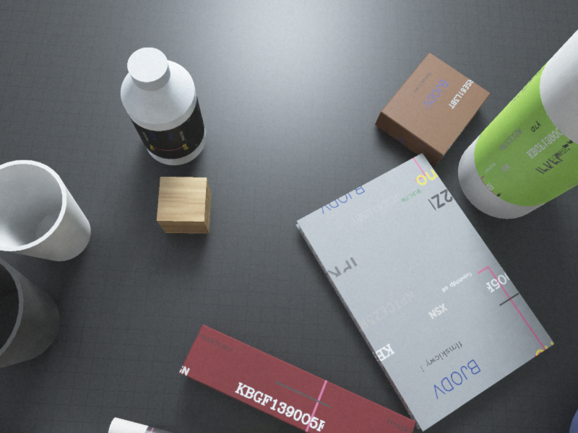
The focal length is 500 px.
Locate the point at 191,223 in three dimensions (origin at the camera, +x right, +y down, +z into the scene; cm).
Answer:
(-8.6, 0.6, 43.6)

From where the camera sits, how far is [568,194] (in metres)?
0.499

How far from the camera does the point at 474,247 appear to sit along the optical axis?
1.518ft

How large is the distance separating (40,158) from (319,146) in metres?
0.273

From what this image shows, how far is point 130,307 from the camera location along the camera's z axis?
44.6 centimetres

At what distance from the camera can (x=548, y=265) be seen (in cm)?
47.6

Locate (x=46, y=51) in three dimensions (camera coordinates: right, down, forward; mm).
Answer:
(-252, -171, 517)

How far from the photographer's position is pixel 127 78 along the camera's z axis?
40.4 centimetres

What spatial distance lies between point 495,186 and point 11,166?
1.320ft

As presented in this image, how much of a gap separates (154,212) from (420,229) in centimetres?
25.1

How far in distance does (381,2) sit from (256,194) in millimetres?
266

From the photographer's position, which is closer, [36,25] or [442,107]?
[442,107]

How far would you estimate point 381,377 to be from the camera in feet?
1.440

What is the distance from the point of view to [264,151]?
19.52 inches

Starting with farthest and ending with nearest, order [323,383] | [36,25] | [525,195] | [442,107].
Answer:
[36,25] → [442,107] → [525,195] → [323,383]

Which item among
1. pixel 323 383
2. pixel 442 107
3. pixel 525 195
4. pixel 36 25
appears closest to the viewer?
pixel 323 383

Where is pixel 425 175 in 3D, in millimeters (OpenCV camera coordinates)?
(132, -39, 481)

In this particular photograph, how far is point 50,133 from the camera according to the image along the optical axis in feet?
1.609

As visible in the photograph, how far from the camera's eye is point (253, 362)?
1.312ft

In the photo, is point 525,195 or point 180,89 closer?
point 180,89

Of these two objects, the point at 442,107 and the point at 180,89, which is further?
the point at 442,107

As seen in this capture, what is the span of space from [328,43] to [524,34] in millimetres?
220

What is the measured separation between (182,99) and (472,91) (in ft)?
0.939
